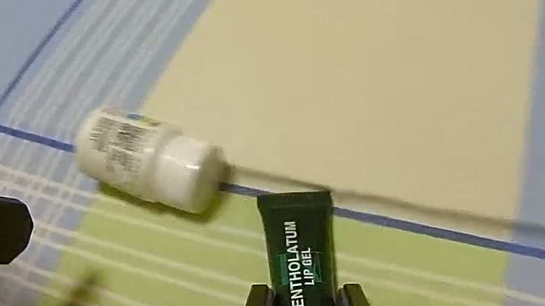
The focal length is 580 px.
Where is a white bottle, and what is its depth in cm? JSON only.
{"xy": [145, 157], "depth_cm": 18.1}
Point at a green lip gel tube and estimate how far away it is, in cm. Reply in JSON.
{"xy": [295, 220], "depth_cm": 14.8}
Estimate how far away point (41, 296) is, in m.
0.178
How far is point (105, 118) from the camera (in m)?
0.186
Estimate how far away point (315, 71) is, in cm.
22.3
